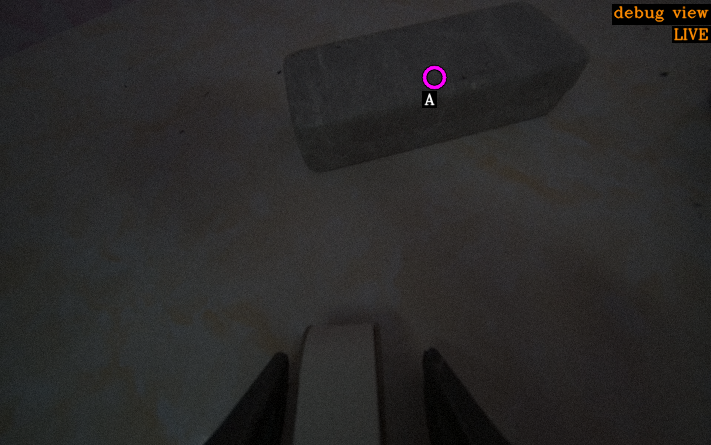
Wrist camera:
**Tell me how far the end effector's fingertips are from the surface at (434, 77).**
0.132 m

